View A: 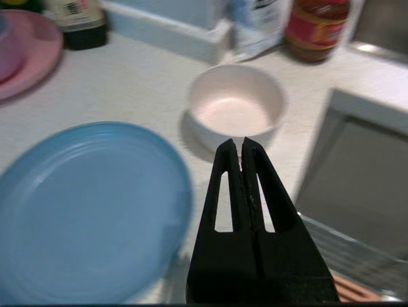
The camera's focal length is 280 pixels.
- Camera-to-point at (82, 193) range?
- 30.1cm
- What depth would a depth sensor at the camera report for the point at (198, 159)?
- 32.8cm
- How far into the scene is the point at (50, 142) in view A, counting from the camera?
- 31.6cm
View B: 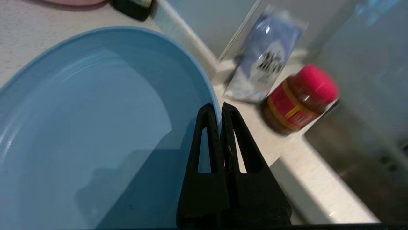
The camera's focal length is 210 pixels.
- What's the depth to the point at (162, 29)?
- 41.0cm
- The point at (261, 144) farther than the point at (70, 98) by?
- 15.1cm
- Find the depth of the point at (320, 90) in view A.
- 38.7cm
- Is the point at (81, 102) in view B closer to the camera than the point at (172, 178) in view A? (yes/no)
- Yes
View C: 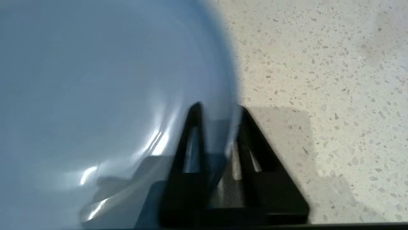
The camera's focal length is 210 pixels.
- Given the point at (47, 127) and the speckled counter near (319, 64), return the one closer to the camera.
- The point at (47, 127)
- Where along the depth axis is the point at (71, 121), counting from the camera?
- 13.6cm
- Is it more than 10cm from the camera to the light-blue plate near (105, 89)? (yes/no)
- Yes
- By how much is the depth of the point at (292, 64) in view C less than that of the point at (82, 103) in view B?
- 3.8cm
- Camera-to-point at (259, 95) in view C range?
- 15.0cm
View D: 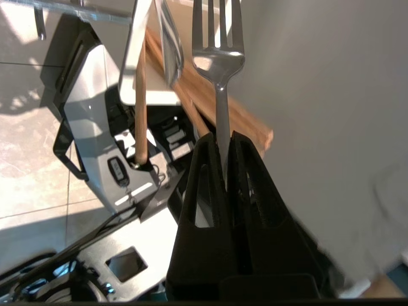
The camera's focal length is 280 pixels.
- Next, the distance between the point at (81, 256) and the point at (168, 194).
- 16.6cm
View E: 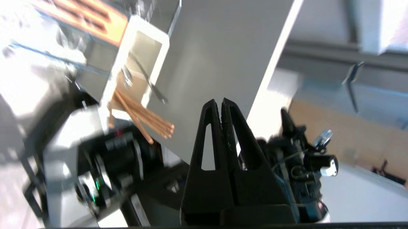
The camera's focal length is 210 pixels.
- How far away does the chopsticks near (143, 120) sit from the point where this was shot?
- 36.4cm
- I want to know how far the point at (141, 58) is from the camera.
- 40.6cm
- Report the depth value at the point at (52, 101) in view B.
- 20.0cm
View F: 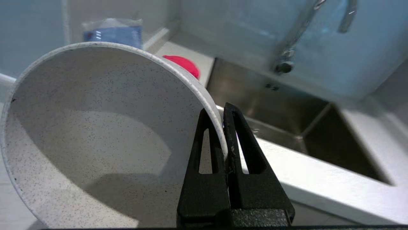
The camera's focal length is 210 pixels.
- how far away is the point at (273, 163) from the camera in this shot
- 40.4cm
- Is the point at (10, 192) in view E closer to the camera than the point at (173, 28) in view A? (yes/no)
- No
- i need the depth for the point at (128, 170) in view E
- 85.2cm
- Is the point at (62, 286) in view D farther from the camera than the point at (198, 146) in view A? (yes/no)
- Yes
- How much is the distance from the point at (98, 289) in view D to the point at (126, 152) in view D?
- 37.1cm
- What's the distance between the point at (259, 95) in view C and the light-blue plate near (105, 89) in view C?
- 10.9cm
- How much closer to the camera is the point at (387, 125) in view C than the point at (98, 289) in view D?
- 30.8cm
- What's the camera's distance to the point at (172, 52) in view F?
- 69.7cm
